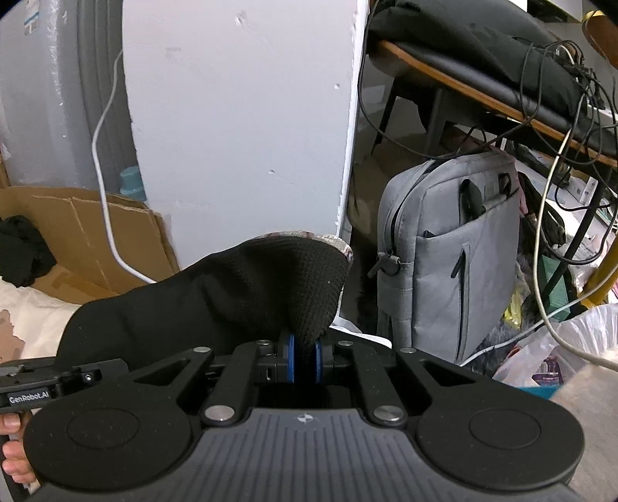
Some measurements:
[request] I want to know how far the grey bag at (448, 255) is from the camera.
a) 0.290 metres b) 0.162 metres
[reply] a
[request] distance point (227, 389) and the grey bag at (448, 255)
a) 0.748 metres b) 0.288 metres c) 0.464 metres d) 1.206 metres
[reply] b
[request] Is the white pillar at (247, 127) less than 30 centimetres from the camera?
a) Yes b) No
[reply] a
